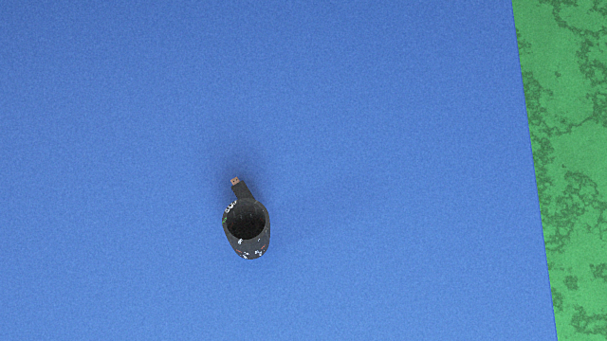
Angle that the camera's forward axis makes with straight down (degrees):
21 deg
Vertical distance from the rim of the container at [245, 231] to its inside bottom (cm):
6.7 cm
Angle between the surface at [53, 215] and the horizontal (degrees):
0 deg
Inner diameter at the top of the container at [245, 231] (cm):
3.6 cm
